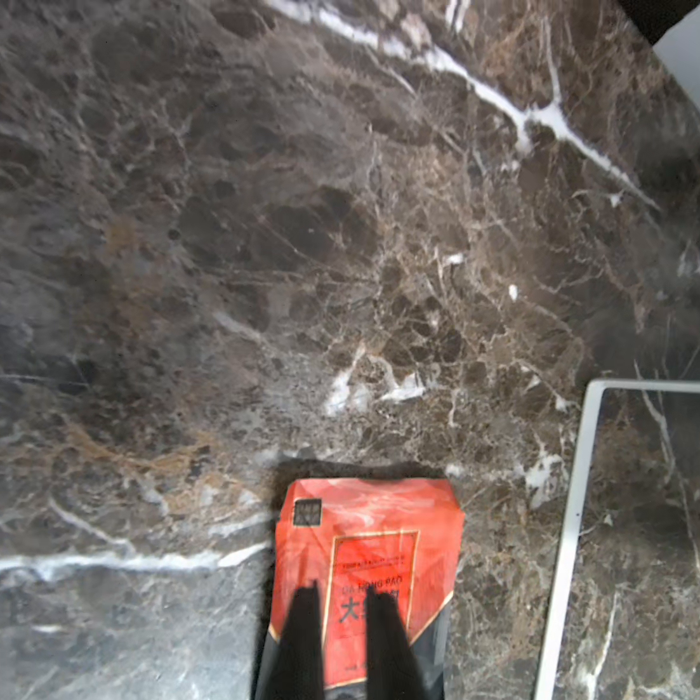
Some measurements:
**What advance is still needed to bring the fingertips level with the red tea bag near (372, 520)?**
53 mm

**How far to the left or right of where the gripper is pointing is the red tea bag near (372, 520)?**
3 mm right

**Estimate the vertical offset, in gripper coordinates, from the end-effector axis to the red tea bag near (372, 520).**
28 mm down

